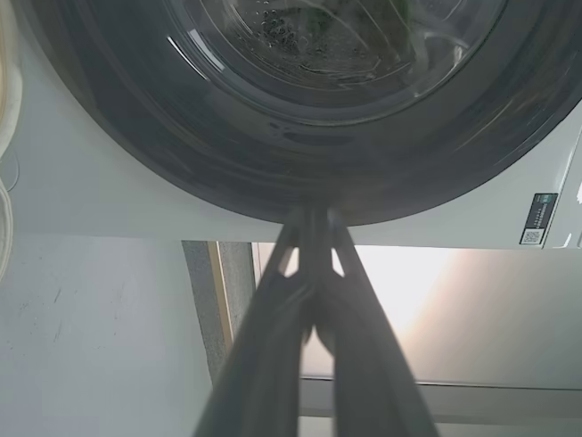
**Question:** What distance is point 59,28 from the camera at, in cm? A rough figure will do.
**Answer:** Point 59,28 sits about 37 centimeters away.

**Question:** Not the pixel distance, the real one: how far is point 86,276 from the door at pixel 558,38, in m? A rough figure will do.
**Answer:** I get 0.90 meters.

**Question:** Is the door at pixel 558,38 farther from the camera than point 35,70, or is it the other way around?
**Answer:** Point 35,70, by depth.

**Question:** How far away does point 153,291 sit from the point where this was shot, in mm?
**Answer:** That's 1239 millimeters.

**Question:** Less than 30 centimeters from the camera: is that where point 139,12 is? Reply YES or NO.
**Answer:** NO

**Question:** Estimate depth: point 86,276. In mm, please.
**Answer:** Estimated at 924 millimeters.

